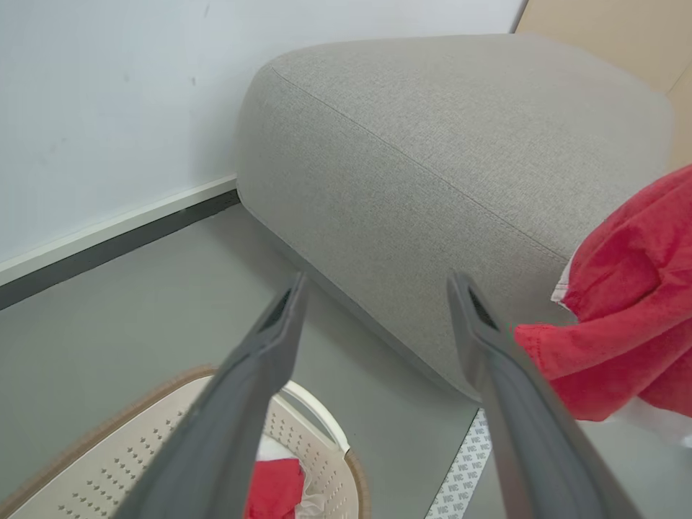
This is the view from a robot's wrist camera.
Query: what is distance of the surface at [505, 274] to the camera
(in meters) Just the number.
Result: 0.333
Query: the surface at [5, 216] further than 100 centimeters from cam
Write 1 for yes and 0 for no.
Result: 0
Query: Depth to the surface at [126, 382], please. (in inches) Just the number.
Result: 18.0
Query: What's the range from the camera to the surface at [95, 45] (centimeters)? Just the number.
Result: 39.5
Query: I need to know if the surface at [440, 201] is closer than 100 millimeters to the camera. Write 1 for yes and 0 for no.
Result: 0
